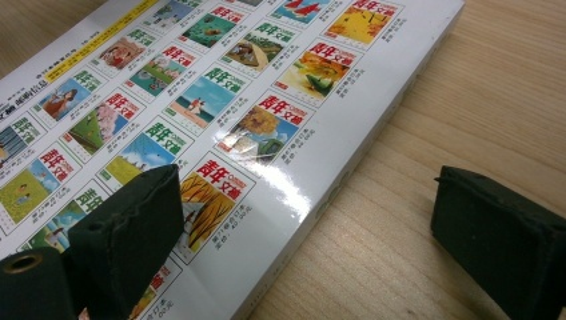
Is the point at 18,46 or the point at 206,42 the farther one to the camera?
the point at 18,46

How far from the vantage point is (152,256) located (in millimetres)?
69

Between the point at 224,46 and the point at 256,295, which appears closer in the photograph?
the point at 256,295

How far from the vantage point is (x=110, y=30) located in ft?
0.547

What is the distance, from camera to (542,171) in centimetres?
10.4

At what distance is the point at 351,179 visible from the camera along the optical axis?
4.52 inches

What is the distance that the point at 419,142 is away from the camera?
118 millimetres

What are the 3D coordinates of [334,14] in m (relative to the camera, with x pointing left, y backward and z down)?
(-0.025, -0.140, -0.071)

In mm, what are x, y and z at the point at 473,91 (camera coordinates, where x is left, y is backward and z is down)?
(-83, -125, -30)

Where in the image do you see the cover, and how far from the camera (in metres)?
(220, 100), 0.124 metres

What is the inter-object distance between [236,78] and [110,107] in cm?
6.2

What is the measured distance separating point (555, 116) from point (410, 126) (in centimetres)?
5.4

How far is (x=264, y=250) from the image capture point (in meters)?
0.091

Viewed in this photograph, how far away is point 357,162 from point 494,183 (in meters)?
0.047

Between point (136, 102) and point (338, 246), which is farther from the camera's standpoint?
point (136, 102)

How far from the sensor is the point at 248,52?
136 millimetres

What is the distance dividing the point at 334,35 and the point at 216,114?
0.212ft

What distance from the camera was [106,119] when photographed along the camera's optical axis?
131 mm
